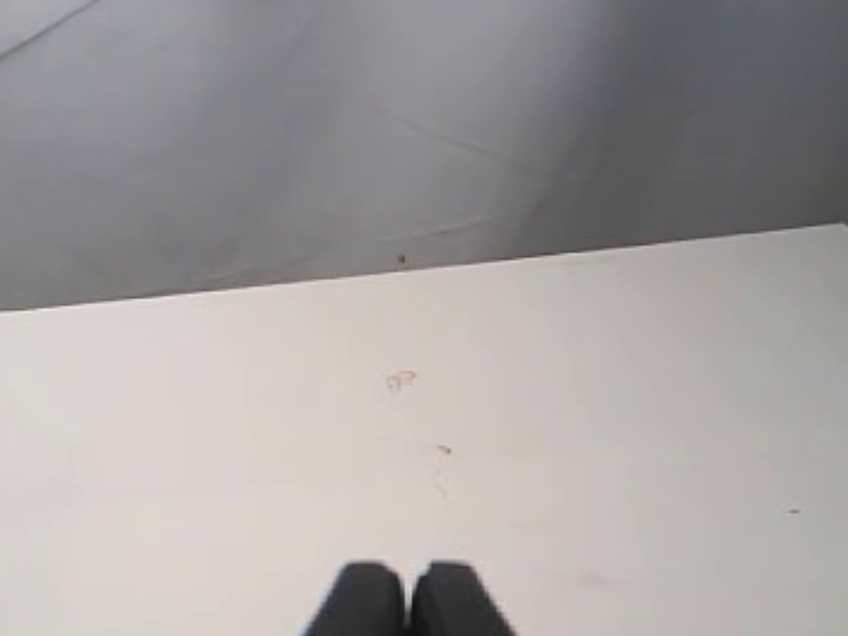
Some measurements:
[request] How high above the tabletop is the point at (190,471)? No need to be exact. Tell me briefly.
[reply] The point at (190,471) is 0 centimetres above the tabletop.
